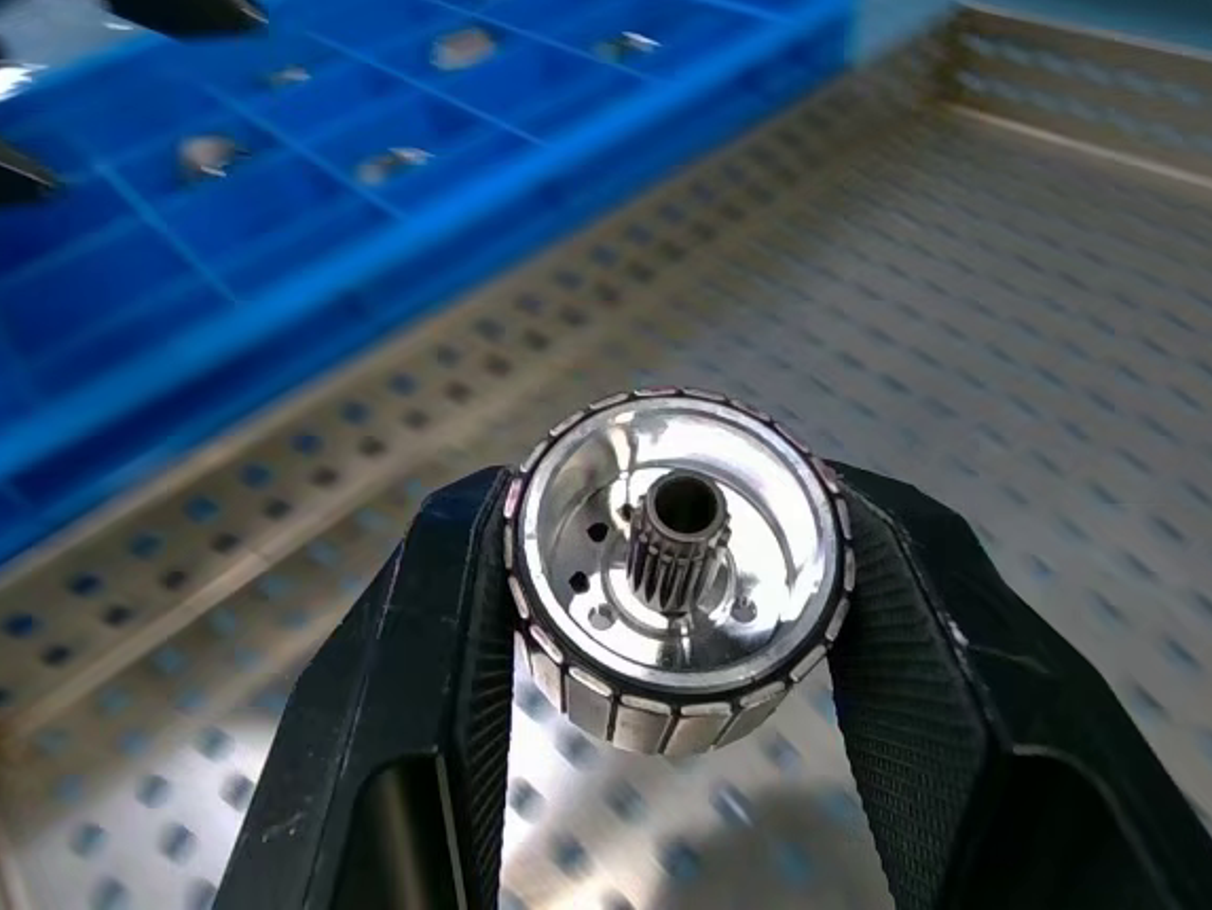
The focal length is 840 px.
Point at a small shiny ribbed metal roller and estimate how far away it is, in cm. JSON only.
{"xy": [680, 555], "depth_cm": 7.7}
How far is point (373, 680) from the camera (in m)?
0.062
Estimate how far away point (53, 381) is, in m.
0.254
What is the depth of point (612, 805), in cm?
16.5
